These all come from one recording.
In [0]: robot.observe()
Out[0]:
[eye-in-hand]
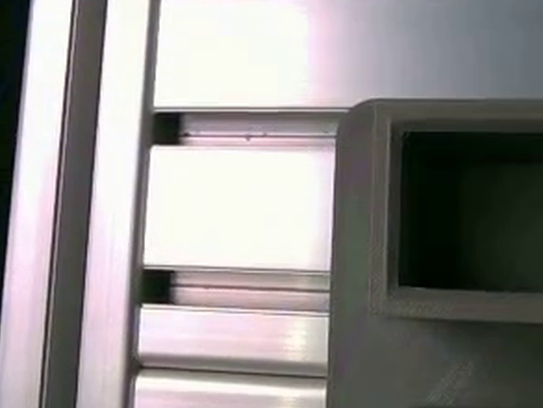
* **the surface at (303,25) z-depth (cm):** 18
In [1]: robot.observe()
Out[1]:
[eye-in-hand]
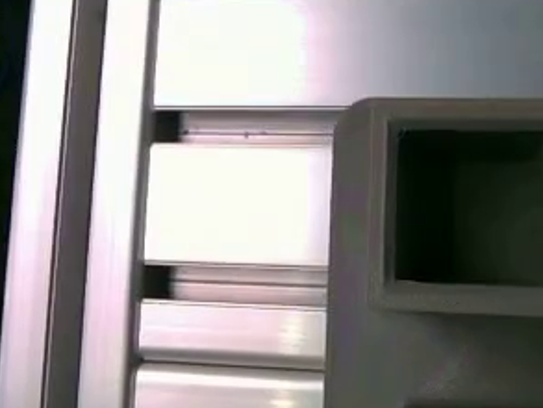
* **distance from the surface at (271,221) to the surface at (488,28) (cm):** 7
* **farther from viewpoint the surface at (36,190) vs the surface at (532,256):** surface at (36,190)
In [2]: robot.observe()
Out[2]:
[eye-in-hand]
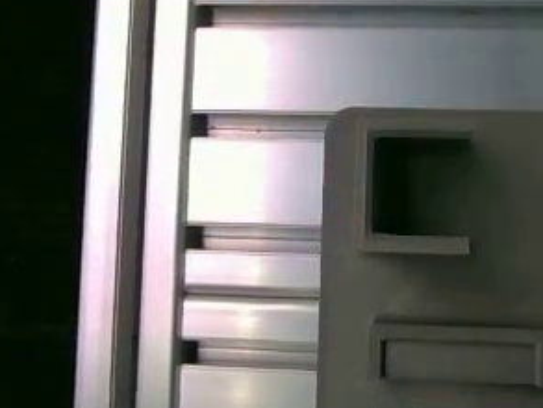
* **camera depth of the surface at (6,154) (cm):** 117
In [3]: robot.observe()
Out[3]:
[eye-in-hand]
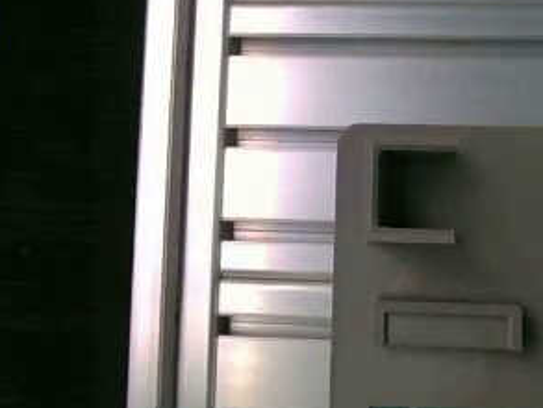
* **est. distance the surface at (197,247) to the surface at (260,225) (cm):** 3
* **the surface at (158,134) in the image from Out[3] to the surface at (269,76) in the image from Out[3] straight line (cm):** 5
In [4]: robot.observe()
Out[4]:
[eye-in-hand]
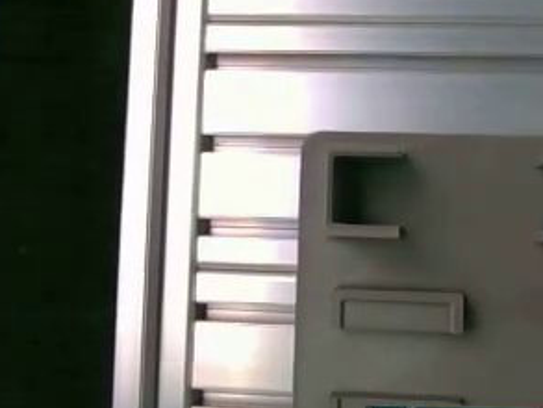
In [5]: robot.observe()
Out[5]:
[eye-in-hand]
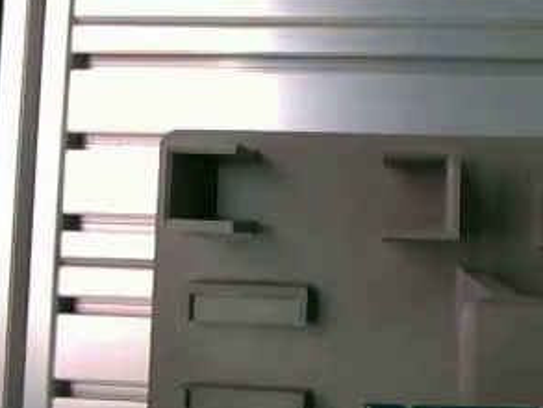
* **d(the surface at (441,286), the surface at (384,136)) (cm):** 7
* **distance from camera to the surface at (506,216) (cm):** 32
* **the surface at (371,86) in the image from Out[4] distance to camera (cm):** 34
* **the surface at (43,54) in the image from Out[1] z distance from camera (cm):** 20
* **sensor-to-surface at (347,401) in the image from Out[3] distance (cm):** 30
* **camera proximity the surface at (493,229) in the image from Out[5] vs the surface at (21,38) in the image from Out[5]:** surface at (493,229) in the image from Out[5]
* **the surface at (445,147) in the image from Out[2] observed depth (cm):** 24
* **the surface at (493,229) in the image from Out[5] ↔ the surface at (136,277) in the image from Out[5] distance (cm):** 17
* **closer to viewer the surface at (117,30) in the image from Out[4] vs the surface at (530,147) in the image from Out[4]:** surface at (530,147) in the image from Out[4]
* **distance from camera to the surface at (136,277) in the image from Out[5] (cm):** 36
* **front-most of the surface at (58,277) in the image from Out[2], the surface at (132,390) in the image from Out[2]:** surface at (132,390) in the image from Out[2]
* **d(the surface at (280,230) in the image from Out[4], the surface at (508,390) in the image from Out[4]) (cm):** 13
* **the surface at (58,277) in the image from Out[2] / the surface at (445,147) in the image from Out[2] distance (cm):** 99
